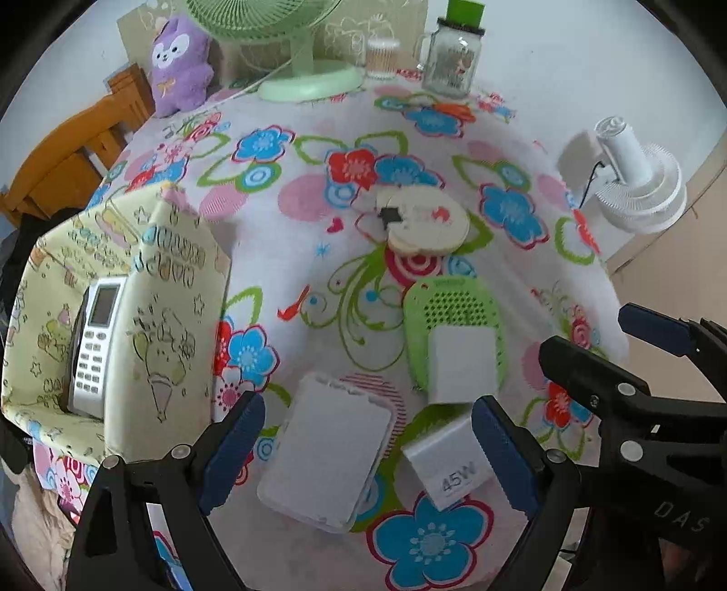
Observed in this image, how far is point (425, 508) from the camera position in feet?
0.48

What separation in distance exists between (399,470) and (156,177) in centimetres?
41.3

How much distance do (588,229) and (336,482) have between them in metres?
0.36

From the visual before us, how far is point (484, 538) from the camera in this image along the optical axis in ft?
0.45

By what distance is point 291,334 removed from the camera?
0.18 meters

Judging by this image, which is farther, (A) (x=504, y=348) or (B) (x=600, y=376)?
(A) (x=504, y=348)

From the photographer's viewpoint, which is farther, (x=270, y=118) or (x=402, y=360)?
(x=270, y=118)

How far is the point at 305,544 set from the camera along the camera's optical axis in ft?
0.44

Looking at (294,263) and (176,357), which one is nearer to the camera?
(176,357)

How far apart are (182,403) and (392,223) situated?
19.3cm

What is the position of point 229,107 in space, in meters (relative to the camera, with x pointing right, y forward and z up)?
(-0.214, 0.307, 0.329)

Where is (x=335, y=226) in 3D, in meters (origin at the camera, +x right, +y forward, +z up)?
(-0.025, 0.219, 0.075)

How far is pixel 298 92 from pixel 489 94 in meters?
0.34

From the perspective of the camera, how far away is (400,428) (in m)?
0.17

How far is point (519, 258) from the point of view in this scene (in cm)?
21.7

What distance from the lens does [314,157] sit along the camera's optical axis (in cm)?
25.2

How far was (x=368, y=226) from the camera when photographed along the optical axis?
0.724 feet

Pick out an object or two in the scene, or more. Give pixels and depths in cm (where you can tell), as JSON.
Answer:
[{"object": "white flat case", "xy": [330, 455], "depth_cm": 13.3}, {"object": "white block", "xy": [461, 368], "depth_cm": 15.0}, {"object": "white remote", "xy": [93, 346]}, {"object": "yellow patterned box", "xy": [150, 318], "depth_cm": 10.2}]
